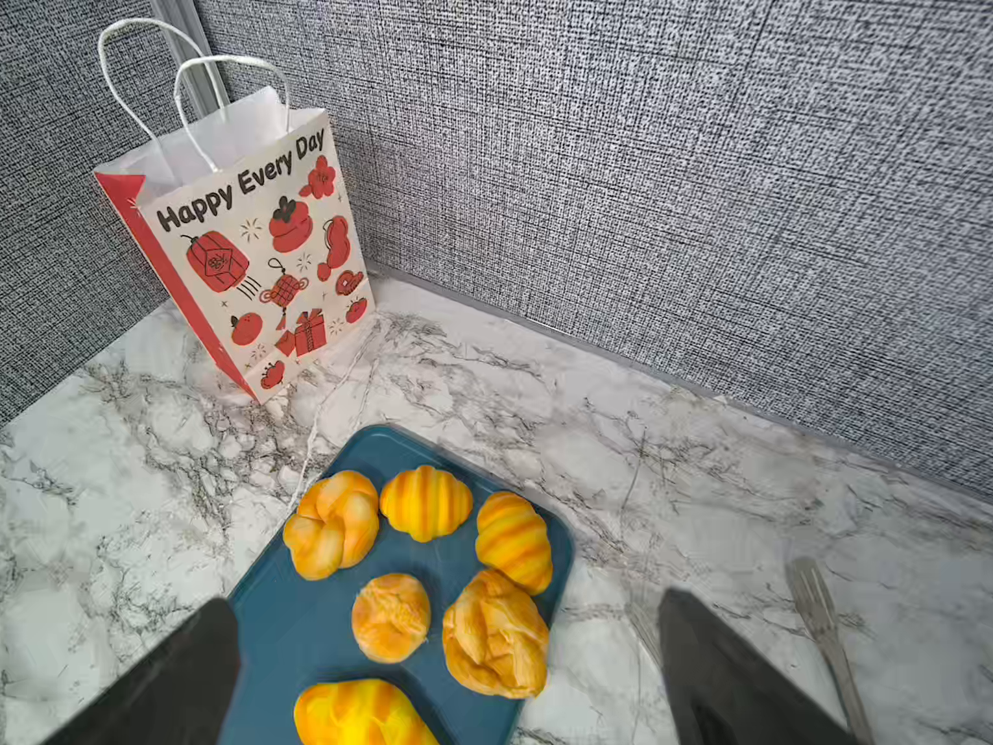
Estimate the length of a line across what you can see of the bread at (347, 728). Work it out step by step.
Real size ≈ 10.0 cm
Opposite edges: (296, 728), (427, 728)
Size in pixels = 427 - 296 = 131 px
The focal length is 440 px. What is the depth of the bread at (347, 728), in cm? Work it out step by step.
Distance from the camera = focal length × real size / size in pixels = 440 × 10.0 / 131 = 33.6 cm
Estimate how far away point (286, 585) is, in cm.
42.3
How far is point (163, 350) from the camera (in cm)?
62.9
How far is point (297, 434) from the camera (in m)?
0.53
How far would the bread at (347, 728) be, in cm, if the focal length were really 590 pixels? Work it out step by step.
Distance from the camera = focal length × real size / size in pixels = 590 × 10.0 / 131 = 45.0 cm
